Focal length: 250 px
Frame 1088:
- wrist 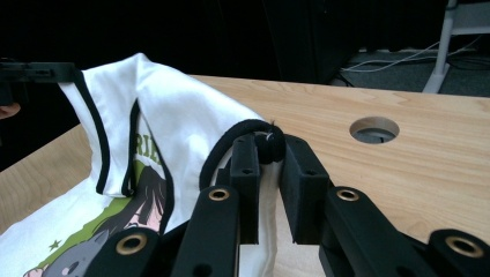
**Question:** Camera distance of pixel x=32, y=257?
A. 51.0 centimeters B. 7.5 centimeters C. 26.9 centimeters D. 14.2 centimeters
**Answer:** C

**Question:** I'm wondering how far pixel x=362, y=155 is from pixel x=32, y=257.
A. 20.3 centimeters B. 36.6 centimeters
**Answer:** B

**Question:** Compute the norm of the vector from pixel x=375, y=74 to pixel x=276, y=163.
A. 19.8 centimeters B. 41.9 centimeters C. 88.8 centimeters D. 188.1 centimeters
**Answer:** D

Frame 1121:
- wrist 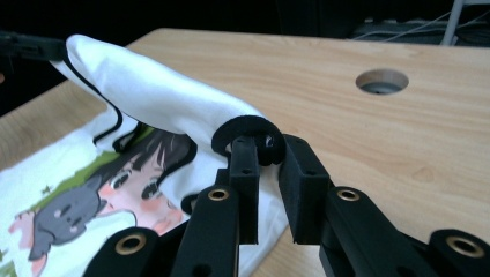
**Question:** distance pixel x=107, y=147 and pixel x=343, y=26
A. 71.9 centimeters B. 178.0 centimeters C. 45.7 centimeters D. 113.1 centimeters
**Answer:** B

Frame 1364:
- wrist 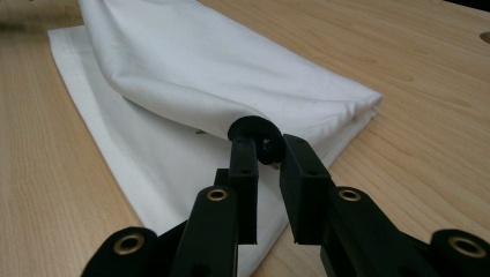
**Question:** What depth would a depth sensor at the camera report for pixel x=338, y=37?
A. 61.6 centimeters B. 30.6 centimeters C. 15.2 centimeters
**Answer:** B

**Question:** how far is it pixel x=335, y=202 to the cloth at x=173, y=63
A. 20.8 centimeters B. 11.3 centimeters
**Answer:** A

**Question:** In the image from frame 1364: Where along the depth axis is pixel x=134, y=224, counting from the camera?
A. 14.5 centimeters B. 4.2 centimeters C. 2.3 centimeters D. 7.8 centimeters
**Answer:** A

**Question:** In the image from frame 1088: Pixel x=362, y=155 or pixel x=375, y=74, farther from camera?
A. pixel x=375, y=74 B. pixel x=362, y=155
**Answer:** A

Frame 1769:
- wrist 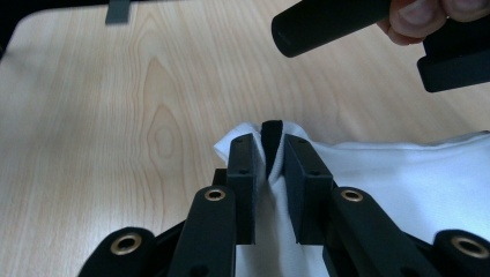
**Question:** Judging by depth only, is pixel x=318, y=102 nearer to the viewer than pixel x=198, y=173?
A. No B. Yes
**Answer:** A

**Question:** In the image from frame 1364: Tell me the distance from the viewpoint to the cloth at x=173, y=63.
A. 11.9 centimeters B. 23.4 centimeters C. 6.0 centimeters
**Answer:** B

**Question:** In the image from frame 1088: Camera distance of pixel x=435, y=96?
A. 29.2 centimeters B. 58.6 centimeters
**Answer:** A

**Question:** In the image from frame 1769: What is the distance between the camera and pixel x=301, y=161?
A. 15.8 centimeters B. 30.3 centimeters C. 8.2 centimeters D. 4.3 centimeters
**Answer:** C

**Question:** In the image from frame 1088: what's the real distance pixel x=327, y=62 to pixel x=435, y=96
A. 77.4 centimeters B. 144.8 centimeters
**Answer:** B

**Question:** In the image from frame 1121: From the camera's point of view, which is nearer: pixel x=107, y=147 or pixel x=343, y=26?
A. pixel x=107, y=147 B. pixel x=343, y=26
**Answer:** A

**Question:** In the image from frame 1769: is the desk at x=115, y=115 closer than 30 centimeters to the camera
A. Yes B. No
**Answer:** A

